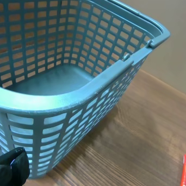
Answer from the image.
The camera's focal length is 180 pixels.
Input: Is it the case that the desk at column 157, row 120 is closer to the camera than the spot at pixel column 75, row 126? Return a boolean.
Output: False
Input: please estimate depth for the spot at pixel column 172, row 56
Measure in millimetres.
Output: About 713 millimeters.
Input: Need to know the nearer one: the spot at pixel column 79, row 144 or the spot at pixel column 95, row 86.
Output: The spot at pixel column 95, row 86.
